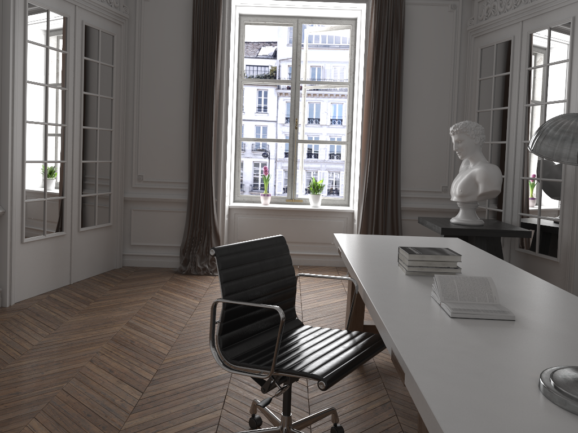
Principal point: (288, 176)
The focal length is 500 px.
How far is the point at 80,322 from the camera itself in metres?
3.73

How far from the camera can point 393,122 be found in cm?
540

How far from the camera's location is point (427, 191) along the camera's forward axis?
5.57m

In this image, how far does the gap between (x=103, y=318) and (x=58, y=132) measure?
1.77m

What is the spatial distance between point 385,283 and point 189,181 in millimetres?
3589

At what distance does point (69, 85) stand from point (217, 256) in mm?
3348

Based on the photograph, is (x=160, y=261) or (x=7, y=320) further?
(x=160, y=261)

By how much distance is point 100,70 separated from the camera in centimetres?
502

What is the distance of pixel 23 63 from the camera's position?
161 inches

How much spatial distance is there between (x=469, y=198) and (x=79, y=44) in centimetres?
385

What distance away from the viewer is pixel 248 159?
906 centimetres

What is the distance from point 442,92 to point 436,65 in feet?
1.01

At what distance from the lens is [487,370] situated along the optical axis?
1325 millimetres

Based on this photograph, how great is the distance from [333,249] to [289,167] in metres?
1.14

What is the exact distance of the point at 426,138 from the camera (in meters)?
5.54

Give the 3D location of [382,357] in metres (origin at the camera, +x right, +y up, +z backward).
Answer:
(0.61, -1.19, -3.27)

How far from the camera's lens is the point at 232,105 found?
19.3ft

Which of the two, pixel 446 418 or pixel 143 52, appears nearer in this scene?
pixel 446 418

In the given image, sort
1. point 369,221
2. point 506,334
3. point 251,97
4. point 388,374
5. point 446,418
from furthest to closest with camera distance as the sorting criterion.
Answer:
1. point 251,97
2. point 369,221
3. point 388,374
4. point 506,334
5. point 446,418

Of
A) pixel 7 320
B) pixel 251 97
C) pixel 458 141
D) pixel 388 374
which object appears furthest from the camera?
pixel 251 97

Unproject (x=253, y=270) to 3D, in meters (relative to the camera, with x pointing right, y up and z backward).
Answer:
(-0.15, -0.40, -2.12)

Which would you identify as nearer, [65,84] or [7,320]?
[7,320]

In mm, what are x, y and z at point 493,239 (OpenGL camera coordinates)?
(1827, -567, -4467)
